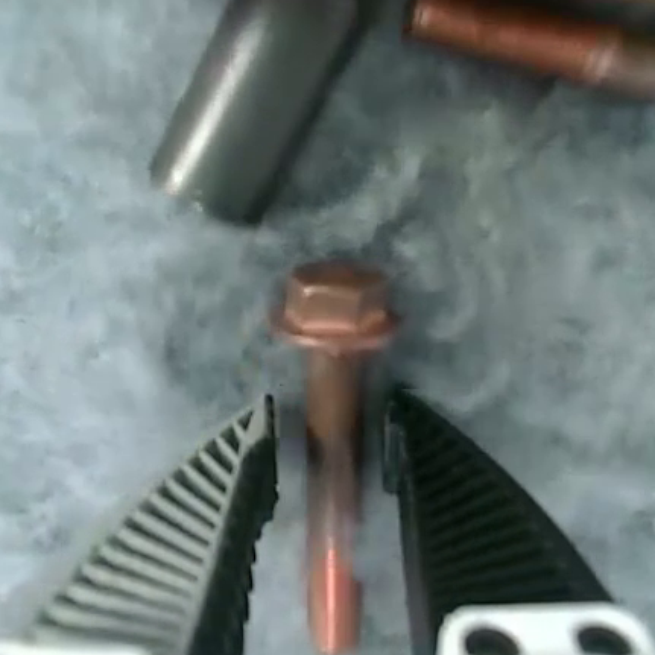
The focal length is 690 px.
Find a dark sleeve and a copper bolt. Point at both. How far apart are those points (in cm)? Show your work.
Dark sleeve: at (254, 105), depth ≈ 9.0 cm
Copper bolt: at (335, 301), depth ≈ 10.5 cm
Offset in the image plane ≈ 2.7 cm
Depth offset = 10.5 - 9.0 = 1.5 cm
Total distance = √(offset in the image plane² + depth offset²) = √(2.7² + 1.5²) = 3.1 cm
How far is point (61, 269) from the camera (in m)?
0.108
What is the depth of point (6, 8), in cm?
9.3
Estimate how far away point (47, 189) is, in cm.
10.3
